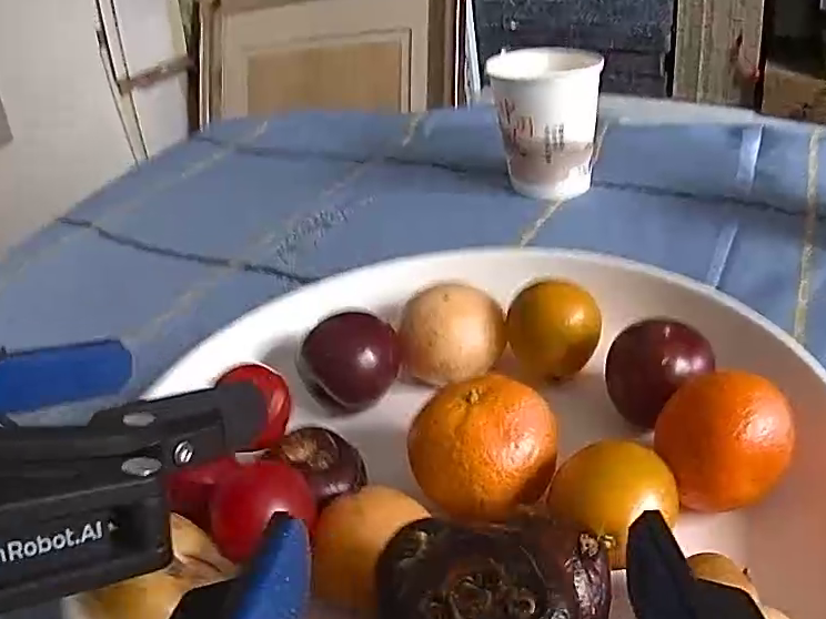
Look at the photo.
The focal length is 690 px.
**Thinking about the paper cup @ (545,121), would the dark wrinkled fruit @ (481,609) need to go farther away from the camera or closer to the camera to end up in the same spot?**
farther

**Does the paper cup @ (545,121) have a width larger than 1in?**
yes

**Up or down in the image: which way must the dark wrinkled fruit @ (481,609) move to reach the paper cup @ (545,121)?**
up

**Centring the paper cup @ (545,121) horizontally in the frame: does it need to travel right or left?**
left

